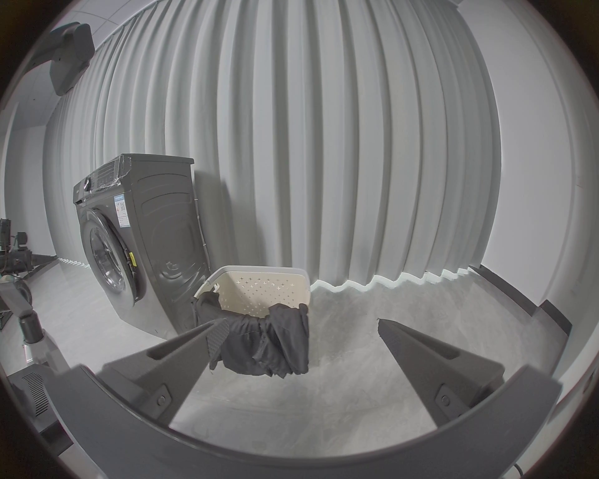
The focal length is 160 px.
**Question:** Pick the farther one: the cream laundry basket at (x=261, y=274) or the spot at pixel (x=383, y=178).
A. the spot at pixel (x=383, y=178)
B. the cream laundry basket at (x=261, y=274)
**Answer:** A

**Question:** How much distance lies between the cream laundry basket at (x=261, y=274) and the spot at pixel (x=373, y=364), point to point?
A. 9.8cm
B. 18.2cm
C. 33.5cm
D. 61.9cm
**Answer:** D

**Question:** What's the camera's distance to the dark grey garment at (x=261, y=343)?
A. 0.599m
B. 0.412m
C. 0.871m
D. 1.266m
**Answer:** B

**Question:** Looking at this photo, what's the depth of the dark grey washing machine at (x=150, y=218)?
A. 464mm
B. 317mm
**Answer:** A

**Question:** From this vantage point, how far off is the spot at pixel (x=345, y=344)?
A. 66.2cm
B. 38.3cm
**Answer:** A

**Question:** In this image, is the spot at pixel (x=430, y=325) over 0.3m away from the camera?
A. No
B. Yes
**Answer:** B

